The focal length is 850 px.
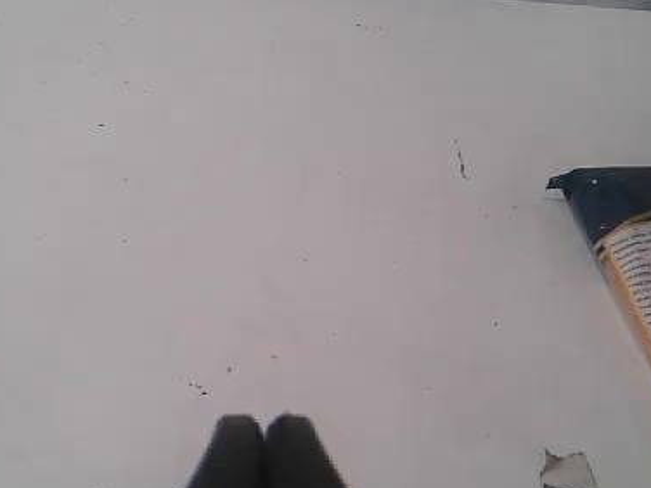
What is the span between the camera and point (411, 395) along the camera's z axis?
34.1 cm

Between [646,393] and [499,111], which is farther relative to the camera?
[499,111]

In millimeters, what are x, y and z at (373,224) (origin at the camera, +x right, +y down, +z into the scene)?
(24, -10, 434)

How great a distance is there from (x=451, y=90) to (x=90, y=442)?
0.362 meters

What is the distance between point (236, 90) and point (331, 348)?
23.7 centimetres

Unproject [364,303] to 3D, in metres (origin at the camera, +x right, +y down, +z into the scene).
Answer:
(0.017, 0.027, 0.382)

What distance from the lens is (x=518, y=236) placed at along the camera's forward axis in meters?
0.442

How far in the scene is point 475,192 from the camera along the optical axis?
1.544 feet

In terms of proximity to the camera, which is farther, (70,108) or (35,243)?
(70,108)

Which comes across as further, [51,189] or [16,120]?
[16,120]

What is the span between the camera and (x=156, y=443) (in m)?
0.303

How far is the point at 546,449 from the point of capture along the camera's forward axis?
32.8cm

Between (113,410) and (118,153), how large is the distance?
0.617 ft

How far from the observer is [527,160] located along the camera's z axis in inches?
19.89

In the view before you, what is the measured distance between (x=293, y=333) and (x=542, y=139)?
24.3 centimetres

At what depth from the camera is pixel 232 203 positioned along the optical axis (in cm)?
43.5

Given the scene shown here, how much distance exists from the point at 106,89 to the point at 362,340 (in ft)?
0.844

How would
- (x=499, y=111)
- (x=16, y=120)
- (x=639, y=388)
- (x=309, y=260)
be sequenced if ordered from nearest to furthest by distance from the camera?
1. (x=639, y=388)
2. (x=309, y=260)
3. (x=16, y=120)
4. (x=499, y=111)

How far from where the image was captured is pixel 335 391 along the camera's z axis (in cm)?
33.6

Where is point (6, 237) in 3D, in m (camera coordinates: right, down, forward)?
(-0.149, -0.003, 0.389)

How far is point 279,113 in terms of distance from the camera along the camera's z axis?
1.699ft

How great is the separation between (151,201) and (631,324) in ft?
0.760

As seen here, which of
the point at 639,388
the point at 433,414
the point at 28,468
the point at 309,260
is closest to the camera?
the point at 28,468
